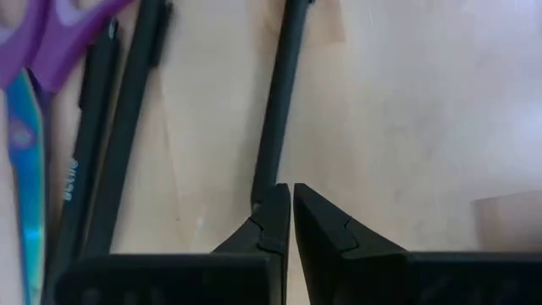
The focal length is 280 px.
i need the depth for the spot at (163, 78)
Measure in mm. The spot at (163, 78) sits about 127 millimeters away.
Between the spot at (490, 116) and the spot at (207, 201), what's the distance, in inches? 5.3 inches or so.
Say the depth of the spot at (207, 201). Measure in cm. Looks like 12.6 centimeters.
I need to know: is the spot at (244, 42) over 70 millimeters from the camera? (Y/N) Y
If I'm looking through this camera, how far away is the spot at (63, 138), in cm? I'd say 12.7 centimeters.
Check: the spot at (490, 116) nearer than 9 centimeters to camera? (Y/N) N
